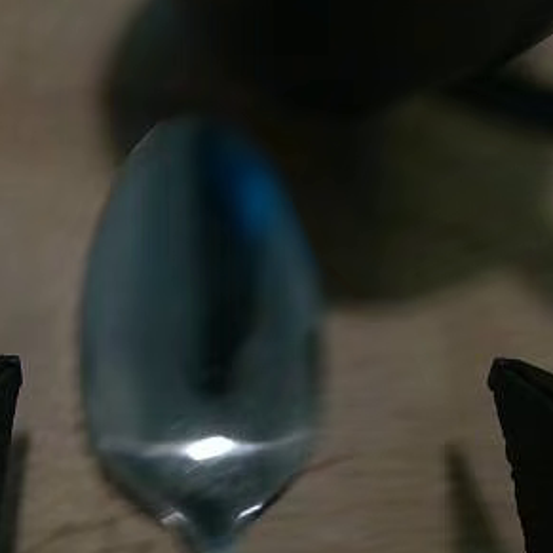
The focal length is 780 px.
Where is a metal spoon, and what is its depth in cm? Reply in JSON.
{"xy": [208, 314], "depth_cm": 11.3}
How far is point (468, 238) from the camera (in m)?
0.14
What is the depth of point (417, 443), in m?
0.12
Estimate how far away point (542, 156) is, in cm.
14.3
